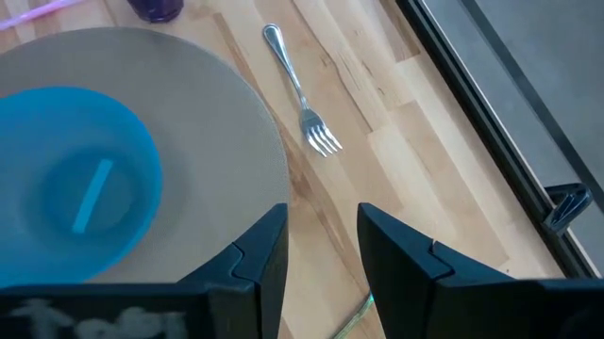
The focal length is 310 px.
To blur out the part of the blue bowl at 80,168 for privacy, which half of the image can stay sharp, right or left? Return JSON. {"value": "right"}
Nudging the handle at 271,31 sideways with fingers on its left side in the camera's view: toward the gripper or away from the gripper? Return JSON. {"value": "toward the gripper"}
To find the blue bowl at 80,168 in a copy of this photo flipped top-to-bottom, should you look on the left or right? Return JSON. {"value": "left"}
